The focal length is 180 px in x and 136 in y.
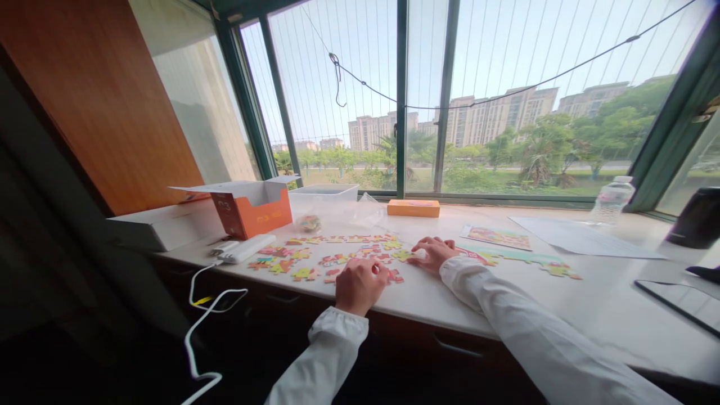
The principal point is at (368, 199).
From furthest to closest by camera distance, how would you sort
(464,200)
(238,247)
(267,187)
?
(464,200)
(267,187)
(238,247)

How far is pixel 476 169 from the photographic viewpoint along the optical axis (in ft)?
17.620

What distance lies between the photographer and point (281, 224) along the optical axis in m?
0.742

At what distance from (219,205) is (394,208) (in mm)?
652

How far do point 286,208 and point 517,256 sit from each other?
31.37 inches

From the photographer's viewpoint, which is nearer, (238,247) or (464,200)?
(238,247)

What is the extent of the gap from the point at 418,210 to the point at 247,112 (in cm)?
123.5

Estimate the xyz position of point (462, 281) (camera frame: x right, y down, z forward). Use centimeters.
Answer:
(17.4, 20.3, 33.1)

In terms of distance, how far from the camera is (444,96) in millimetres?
802

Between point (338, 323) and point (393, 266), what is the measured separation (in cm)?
20.0

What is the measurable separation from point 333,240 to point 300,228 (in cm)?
18.3

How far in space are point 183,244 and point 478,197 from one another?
1282 mm

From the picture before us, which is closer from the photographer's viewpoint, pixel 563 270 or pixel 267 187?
pixel 563 270

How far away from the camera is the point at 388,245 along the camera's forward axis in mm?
542

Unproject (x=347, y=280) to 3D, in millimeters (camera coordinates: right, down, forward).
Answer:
(-40, 203, 336)

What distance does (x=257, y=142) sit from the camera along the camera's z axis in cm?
113.5

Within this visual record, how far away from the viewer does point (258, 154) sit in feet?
3.817

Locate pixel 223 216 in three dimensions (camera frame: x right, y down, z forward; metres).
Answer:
(-0.510, 0.080, 0.624)

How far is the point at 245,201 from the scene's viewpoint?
0.582m

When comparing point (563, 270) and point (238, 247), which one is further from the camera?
point (238, 247)

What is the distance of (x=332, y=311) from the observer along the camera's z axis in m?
0.306

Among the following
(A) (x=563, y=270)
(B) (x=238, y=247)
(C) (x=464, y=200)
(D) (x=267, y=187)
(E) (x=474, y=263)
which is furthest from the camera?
(C) (x=464, y=200)

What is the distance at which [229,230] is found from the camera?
64.7cm
